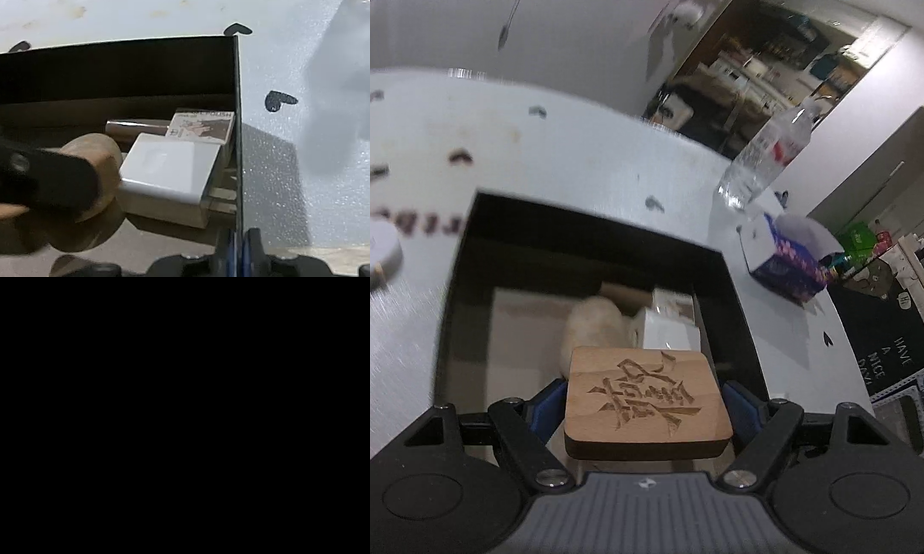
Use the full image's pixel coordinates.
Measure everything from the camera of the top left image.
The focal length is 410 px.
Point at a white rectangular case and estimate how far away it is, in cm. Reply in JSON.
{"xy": [167, 179], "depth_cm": 21.0}
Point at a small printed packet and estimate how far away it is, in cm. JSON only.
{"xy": [203, 129], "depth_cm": 24.7}
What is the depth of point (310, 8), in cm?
41.7
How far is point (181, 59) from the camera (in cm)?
25.1
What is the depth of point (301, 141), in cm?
27.0
